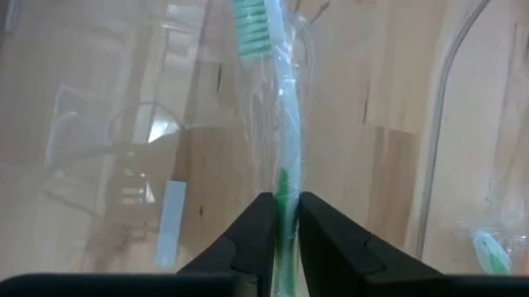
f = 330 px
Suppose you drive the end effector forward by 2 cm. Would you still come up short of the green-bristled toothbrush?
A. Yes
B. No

A

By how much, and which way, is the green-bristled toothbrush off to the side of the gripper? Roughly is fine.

left: 1 cm

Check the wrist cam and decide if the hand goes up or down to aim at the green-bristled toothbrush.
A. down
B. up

B

